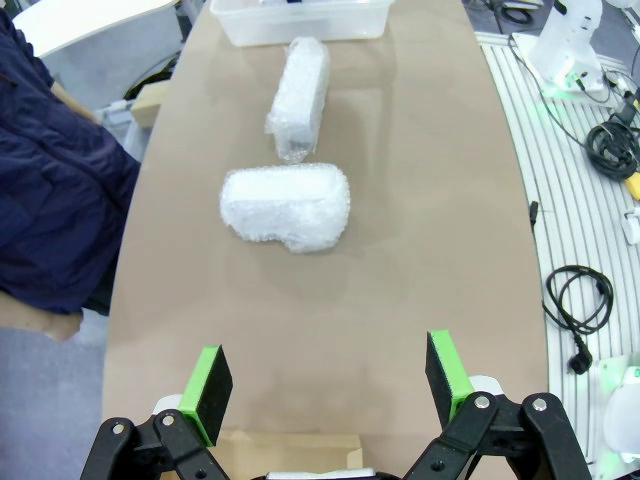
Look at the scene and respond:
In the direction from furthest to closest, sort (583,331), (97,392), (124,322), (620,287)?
1. (97,392)
2. (620,287)
3. (583,331)
4. (124,322)

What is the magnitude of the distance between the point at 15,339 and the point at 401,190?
2.109 m

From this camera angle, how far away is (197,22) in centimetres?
67.3

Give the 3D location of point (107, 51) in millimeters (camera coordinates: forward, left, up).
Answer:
(2029, 1558, 1397)

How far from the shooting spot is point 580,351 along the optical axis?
1.597 ft

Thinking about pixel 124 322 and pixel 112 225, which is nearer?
pixel 124 322

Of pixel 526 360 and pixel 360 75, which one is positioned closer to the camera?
pixel 526 360

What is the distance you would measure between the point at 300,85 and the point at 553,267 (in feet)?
1.723

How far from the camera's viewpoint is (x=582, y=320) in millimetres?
524

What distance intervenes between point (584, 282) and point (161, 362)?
2.323 feet

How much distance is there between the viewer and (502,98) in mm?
706

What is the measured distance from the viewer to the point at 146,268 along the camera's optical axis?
0.477m

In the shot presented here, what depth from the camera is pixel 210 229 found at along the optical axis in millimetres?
490

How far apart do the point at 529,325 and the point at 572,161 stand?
452mm

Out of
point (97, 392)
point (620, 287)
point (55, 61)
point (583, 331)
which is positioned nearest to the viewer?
point (583, 331)

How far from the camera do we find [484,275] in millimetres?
439

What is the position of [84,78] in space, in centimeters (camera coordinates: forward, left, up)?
(196.1, 167.0, 116.6)

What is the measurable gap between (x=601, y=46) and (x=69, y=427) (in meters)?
3.964

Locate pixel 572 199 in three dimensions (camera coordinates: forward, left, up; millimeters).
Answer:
(609, -499, 92)

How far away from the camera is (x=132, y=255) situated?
486 millimetres

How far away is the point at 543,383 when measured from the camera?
1.253 ft

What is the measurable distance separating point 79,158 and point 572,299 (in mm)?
894

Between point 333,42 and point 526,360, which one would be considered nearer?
point 526,360
